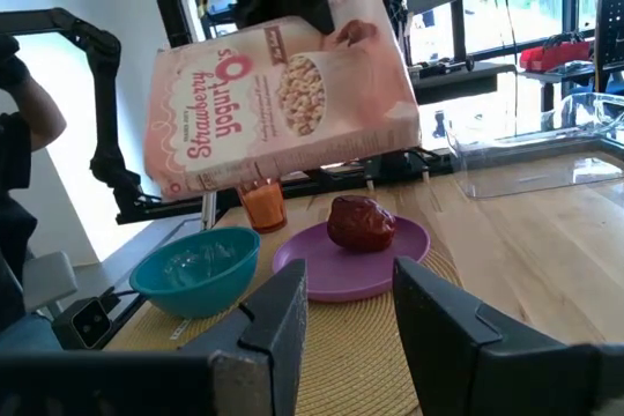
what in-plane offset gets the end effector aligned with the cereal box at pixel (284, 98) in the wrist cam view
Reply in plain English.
The gripper is lined up with the cereal box at pixel (284, 98) once it moves 0.043 m left and 0.027 m up.
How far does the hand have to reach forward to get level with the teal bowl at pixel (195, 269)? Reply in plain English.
The axial distance from the jaws to the teal bowl at pixel (195, 269) is 0.338 m.
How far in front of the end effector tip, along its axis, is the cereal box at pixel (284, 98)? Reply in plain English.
In the gripper's forward direction, the gap from the tips to the cereal box at pixel (284, 98) measures 0.305 m.
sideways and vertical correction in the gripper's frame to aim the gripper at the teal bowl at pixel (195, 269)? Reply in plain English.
To line the gripper up with the teal bowl at pixel (195, 269) in its own frame, it should move 0.169 m left and 0.191 m down.
